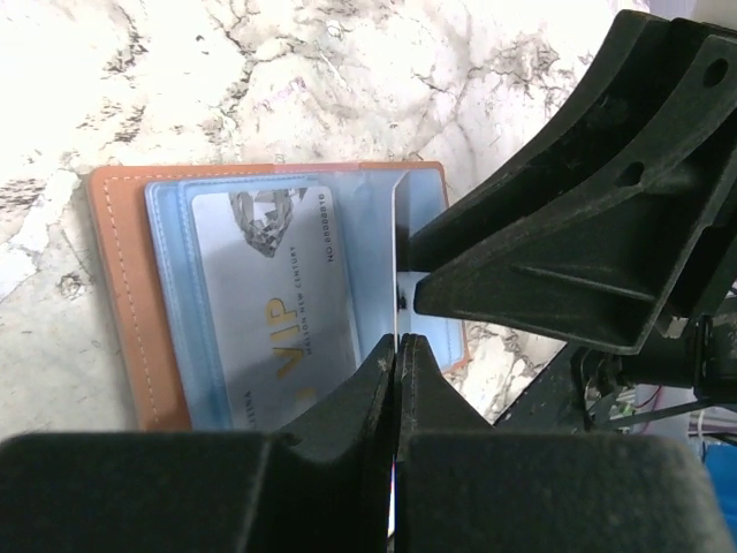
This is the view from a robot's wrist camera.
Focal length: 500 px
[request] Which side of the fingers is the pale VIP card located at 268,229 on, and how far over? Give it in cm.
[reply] 4.4 left
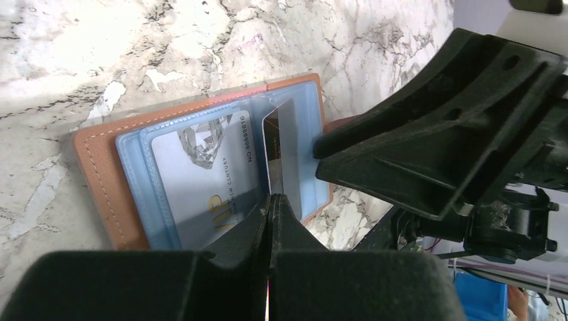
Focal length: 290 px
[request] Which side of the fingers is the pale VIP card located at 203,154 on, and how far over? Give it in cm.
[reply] 3.1 left
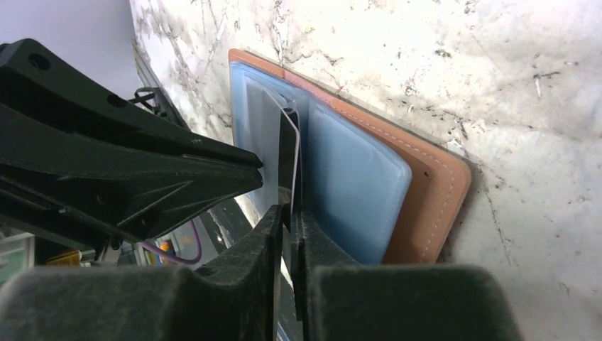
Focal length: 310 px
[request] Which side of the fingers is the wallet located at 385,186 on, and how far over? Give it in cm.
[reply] 3.4 right
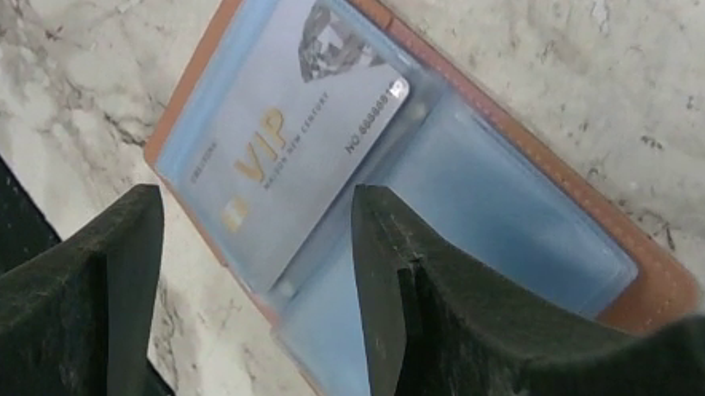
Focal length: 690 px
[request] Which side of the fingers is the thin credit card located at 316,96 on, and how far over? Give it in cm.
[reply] 1.5 right
